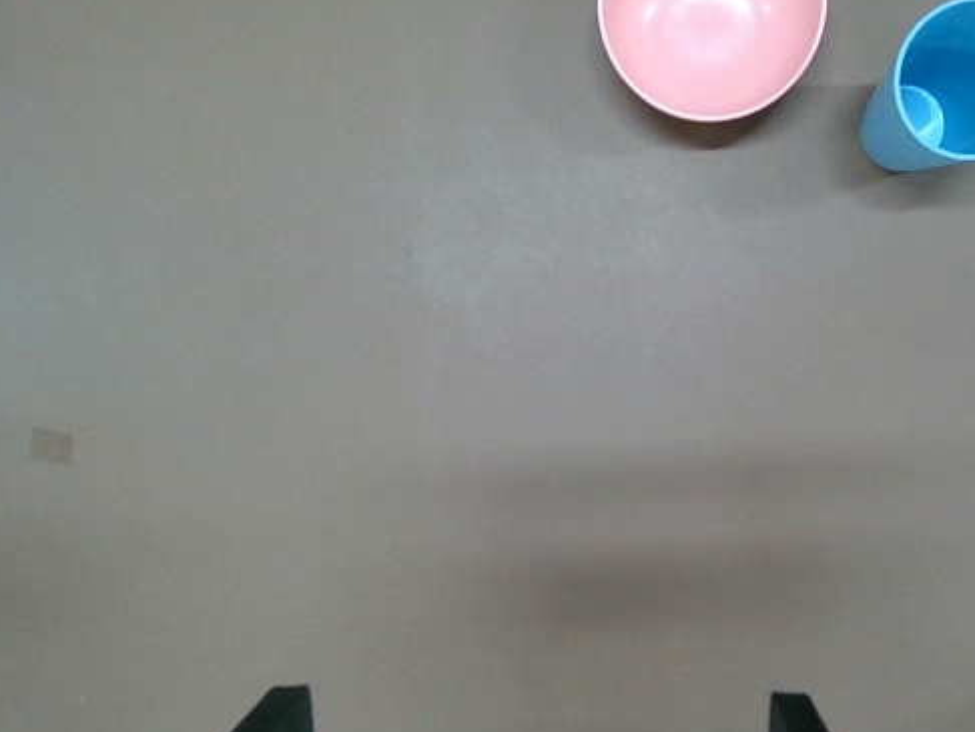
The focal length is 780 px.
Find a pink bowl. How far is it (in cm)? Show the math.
Pixel: (713, 25)
Endpoints: (600, 32), (823, 32)
Span in pixels = 823 - 600 = 223 px
Physical span: about 13.1 cm
Depth = focal length * physical span / span in pixels = 780 * 13.1 / 223 = 45.8 cm
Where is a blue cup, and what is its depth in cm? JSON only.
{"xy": [965, 79], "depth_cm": 46.1}
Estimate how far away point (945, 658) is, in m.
0.554
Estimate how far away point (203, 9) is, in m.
0.512
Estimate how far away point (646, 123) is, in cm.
51.2
